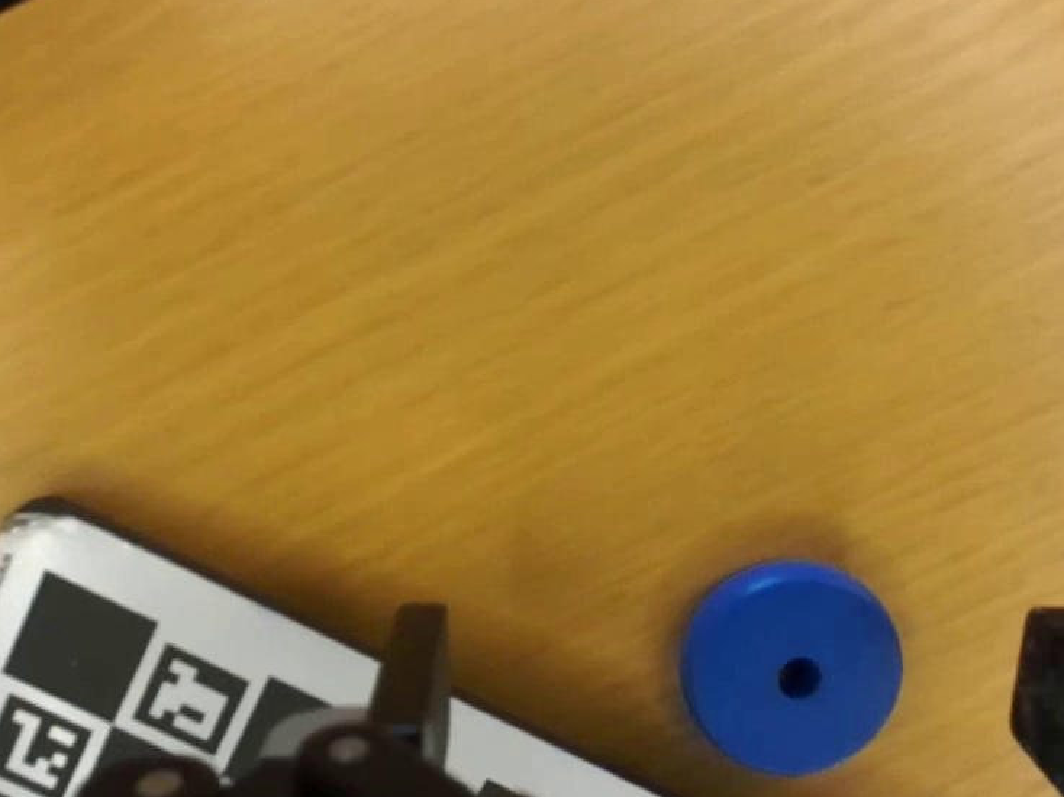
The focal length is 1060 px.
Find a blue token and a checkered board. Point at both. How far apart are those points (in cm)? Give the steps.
Blue token: pixel (793, 668), depth: about 18.6 cm
Checkered board: pixel (116, 661), depth: about 17.6 cm
Offset across the image: about 11.5 cm
Depth offset = 18.6 - 17.6 = 1.0 cm
Total distance = sqrt(offset across the image^2 + depth offset^2) = sqrt(11.5^2 + 1.0^2) = 11.5 cm
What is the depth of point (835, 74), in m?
0.168
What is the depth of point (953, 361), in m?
0.180
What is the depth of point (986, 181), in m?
0.174
